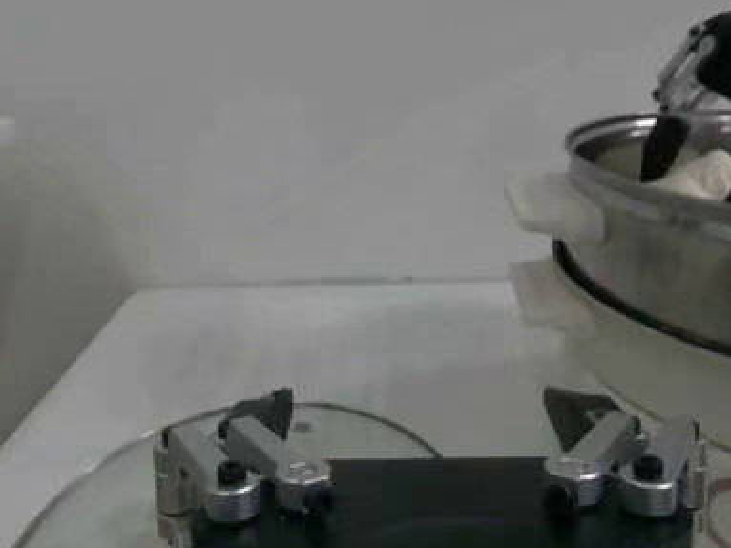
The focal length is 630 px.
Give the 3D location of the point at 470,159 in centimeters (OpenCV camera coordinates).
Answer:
(11.4, -12.4, 67.3)

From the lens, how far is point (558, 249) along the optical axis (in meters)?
0.41

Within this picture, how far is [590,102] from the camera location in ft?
2.12

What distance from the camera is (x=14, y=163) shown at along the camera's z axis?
69.1 cm

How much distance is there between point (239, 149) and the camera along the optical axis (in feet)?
2.22

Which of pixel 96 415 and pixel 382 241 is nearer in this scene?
pixel 96 415

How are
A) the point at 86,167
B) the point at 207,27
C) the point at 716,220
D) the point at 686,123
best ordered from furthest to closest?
the point at 86,167 > the point at 207,27 > the point at 686,123 > the point at 716,220

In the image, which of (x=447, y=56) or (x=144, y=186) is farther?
(x=144, y=186)

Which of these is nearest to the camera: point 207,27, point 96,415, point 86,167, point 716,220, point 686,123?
point 716,220

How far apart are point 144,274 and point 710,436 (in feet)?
2.00

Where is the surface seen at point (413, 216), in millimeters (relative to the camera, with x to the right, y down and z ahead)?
(54, -64, 701)

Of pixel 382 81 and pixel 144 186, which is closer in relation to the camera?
pixel 382 81

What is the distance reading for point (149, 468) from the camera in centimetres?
46.3

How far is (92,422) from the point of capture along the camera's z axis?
518mm

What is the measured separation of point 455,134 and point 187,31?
0.29m

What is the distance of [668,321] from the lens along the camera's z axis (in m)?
0.31

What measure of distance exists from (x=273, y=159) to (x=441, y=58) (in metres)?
0.21

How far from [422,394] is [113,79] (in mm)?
450

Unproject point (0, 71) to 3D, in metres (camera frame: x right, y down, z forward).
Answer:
(-0.378, -0.210, 0.653)

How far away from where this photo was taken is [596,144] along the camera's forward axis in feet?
1.45

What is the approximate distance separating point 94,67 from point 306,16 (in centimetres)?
22.7

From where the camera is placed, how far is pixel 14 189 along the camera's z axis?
2.304 ft

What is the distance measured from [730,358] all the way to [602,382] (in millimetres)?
96
